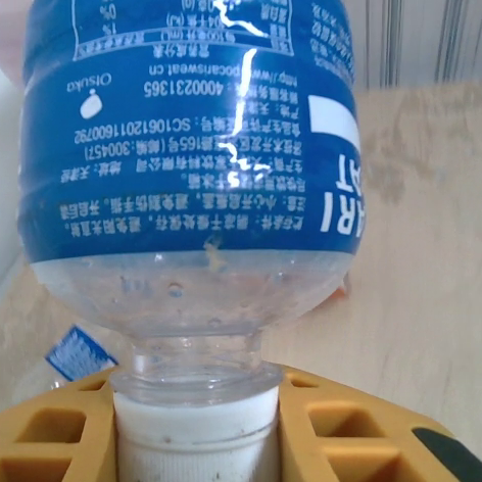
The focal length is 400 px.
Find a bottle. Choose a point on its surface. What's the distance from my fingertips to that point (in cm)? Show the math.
Where the fingertips would meet: at (196, 383), depth ~ 9.4 cm
Bottle: at (193, 205), depth ~ 5.6 cm
Forward = object depth - fingertip depth = 5.6 - 9.4 = -3.8 cm
Right of the fingertips ~ -0.1 cm
Down from the fingertips ~ -3.9 cm
Straight-line distance = sqrt(forward**2 + right**2 + down**2) = sqrt((-3.8)**2 + (-0.1)**2 + (-3.9)**2) = 5.4 cm
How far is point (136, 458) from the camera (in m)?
0.065
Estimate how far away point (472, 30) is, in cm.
52.7
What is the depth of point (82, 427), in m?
0.071
